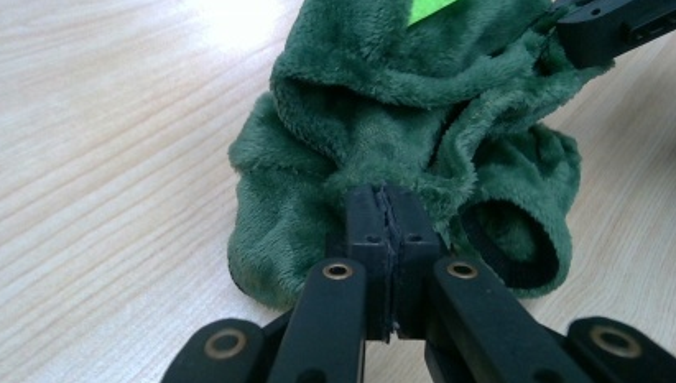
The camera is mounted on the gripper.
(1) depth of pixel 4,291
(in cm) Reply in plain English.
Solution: It's about 13.8 centimetres away.
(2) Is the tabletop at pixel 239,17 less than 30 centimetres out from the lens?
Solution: yes
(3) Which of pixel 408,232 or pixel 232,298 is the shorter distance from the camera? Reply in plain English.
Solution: Closer: pixel 408,232
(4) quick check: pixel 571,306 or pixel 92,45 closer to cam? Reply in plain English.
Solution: Pixel 571,306 is closer.
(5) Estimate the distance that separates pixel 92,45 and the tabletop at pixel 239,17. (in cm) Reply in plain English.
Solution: Roughly 8.5 centimetres in a straight line.
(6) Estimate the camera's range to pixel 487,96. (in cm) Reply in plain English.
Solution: 12.9 centimetres from the camera.
